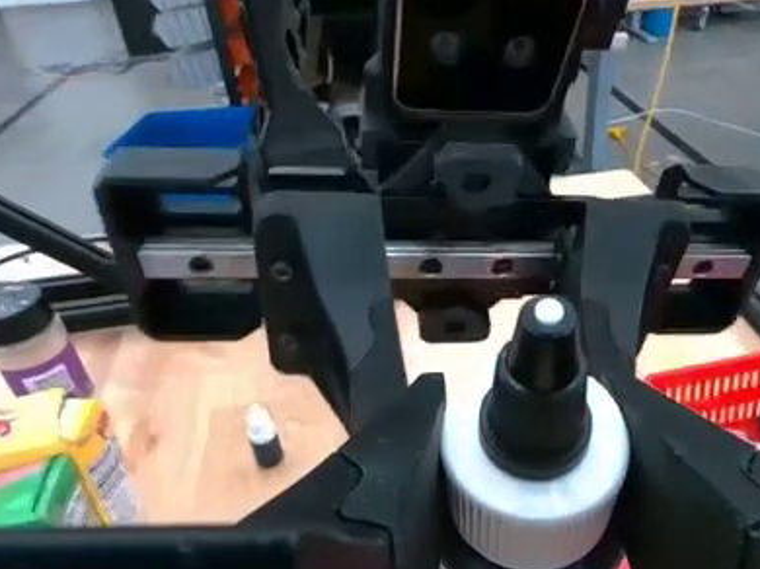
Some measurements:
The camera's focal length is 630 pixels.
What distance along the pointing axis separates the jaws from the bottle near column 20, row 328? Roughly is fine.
About 28 centimeters along the axis.
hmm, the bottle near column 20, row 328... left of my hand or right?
The answer is left.
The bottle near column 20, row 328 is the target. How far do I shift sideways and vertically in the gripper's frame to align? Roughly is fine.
The gripper should go 30 centimeters left and 11 centimeters down.
